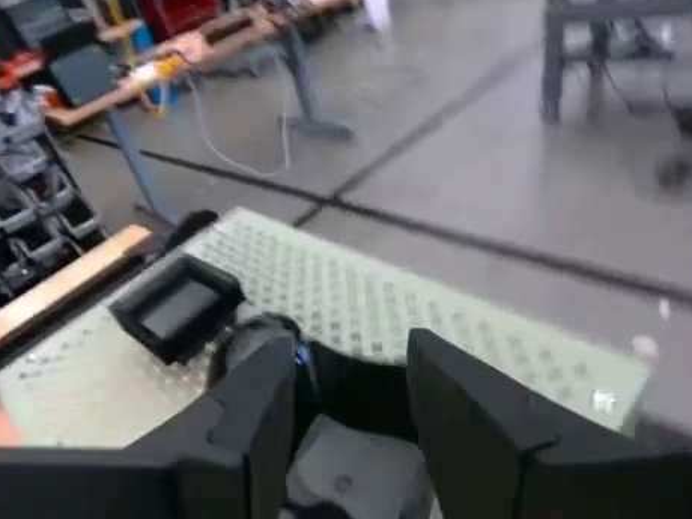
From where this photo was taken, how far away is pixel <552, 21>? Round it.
Its depth is about 224 centimeters.
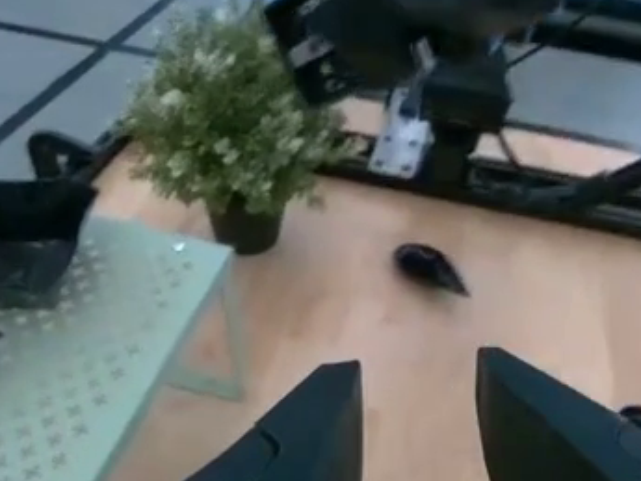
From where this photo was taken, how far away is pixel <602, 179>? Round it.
Its depth is about 61 centimeters.
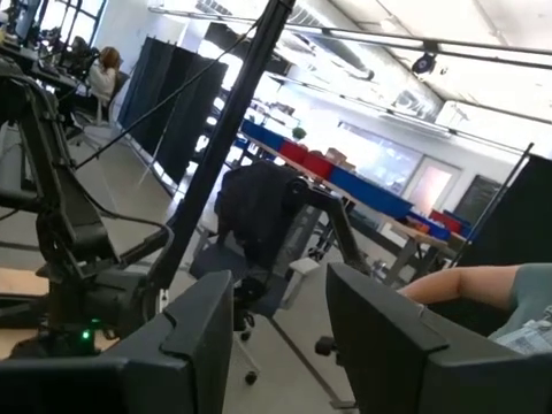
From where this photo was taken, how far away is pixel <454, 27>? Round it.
Its depth is about 398 centimeters.
